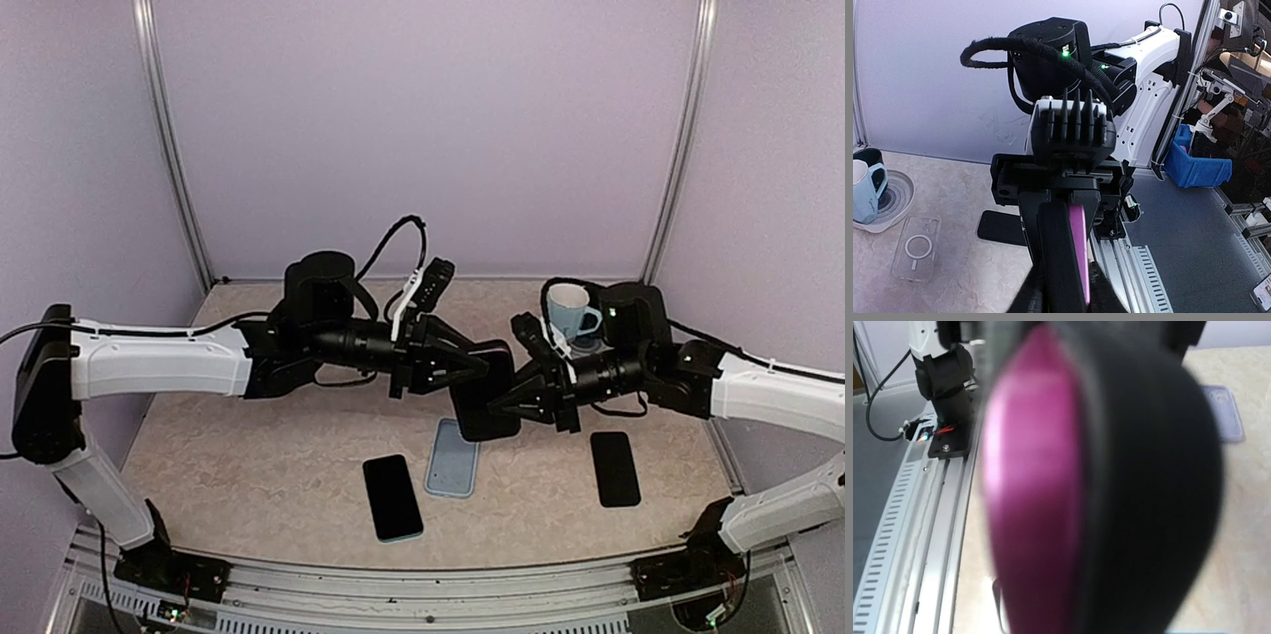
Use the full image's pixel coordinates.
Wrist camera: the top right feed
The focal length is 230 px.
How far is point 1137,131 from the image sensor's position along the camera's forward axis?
436mm

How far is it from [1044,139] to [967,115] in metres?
0.571

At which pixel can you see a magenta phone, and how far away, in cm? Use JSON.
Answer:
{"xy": [1079, 256], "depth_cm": 8.5}

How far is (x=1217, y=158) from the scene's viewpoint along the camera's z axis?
67.6 cm

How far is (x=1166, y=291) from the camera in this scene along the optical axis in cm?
36.7

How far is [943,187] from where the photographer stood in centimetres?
49.6

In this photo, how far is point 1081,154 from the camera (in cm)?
13.1

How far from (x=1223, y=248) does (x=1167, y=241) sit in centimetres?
19.4

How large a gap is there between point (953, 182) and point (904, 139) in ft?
0.964

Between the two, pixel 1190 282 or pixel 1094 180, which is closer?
pixel 1094 180

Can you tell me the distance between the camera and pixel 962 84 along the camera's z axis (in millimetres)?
564

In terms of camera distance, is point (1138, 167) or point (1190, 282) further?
point (1138, 167)

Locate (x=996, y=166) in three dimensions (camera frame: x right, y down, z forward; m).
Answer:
(-0.048, 0.007, 0.164)

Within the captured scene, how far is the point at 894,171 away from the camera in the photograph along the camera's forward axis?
18.17 inches

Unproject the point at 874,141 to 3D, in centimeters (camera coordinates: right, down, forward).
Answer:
(-64.9, -5.5, 61.2)

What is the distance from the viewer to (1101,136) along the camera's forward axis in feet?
0.400

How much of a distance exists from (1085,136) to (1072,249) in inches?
2.43

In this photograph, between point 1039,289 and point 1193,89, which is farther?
point 1193,89
